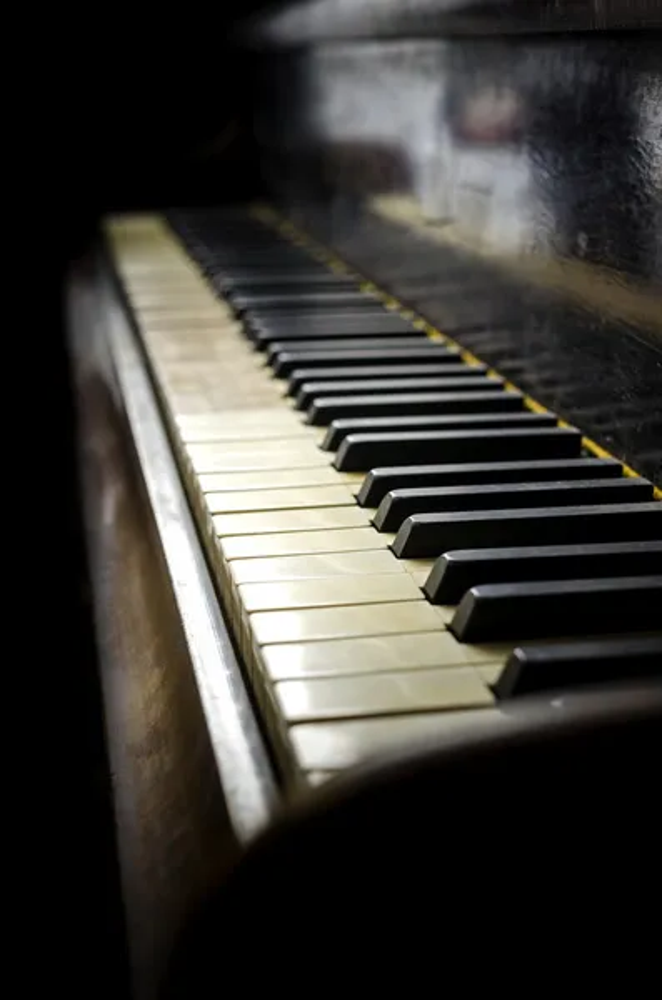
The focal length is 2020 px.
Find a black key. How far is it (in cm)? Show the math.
Location: (506, 497)
Edges: (379, 507), (649, 487)
Size in the image = sqrt((649 - 379)^2 + (507 - 487)^2) = 271 px
True size ≈ 9.0 cm
Distance = focal length * true size / size in the image = 2020 * 9.0 / 271 = 67.1 cm
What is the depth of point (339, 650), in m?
0.60
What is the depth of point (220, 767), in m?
0.57
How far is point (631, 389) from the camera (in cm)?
69.8
